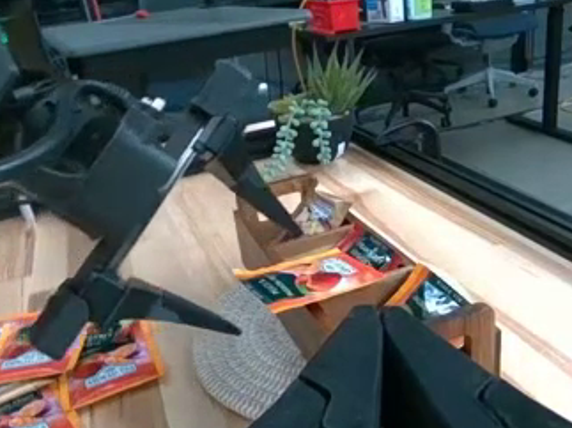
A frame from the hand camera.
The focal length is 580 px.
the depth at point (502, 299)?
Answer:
0.400 metres
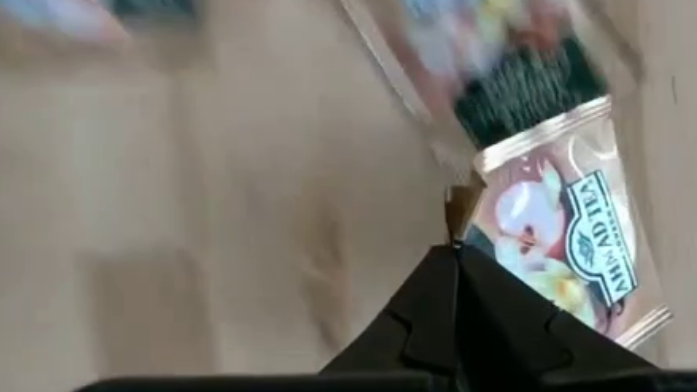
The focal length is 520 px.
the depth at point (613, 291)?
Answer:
0.136 metres
